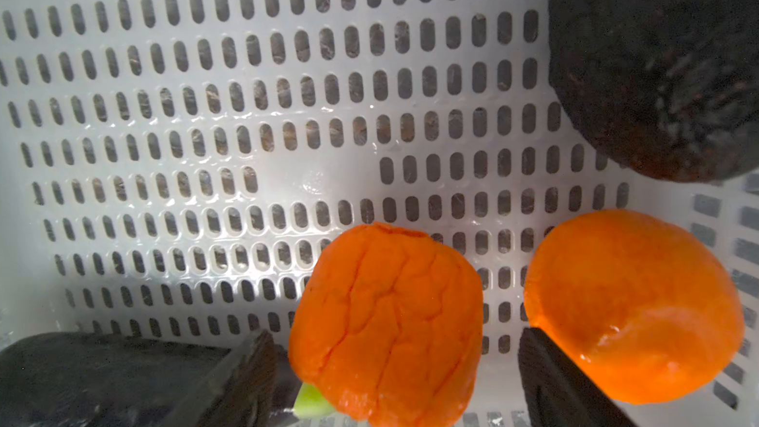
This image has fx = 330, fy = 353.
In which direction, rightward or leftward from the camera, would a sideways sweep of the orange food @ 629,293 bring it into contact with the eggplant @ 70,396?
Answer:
leftward
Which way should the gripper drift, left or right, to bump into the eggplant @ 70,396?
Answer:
left
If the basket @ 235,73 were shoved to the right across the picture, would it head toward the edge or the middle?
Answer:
the middle
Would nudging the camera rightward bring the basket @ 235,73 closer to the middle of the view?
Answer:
no
